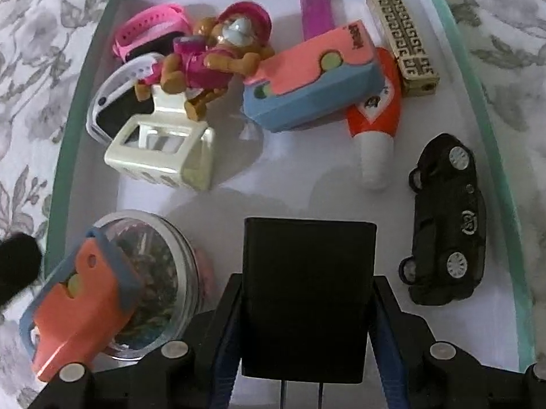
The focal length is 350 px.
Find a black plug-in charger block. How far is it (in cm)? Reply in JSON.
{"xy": [309, 274], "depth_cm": 10.5}
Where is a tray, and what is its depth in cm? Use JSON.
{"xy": [290, 173], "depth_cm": 18.0}
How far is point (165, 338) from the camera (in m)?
0.134
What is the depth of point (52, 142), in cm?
21.9
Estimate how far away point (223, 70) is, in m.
0.161
